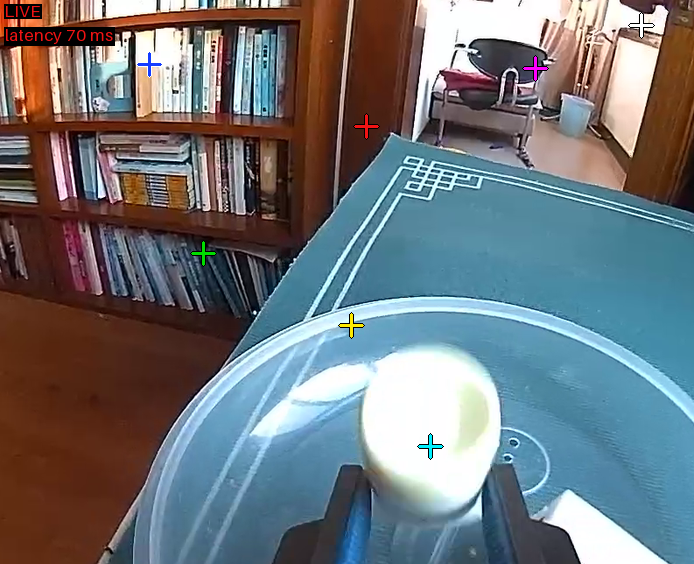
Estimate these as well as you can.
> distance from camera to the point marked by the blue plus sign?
approximately 1.15m
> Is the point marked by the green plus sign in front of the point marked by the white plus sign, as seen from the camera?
yes
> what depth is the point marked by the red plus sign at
approximately 1.26m
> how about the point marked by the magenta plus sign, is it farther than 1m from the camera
yes
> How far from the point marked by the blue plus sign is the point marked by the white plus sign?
approximately 3.24m
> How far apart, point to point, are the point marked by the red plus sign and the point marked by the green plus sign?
approximately 0.51m
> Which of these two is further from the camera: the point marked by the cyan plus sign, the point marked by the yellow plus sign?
the point marked by the yellow plus sign
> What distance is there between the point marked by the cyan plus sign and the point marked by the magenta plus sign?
approximately 2.85m
